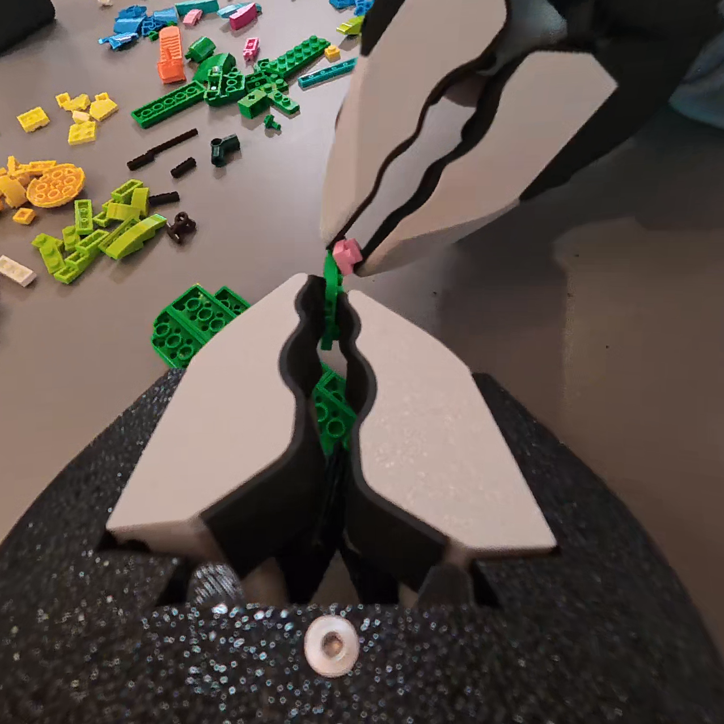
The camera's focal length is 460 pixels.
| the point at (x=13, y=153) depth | 26 centimetres |
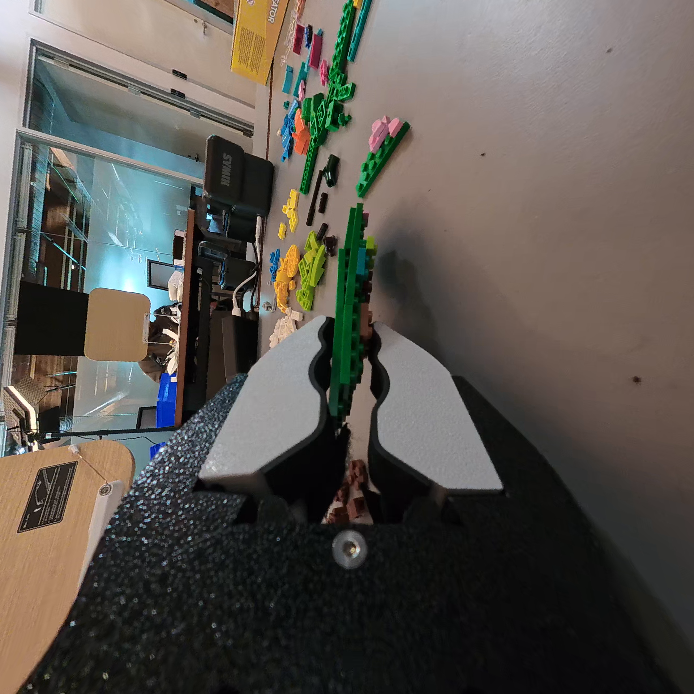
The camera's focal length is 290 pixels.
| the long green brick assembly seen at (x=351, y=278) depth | 12 centimetres |
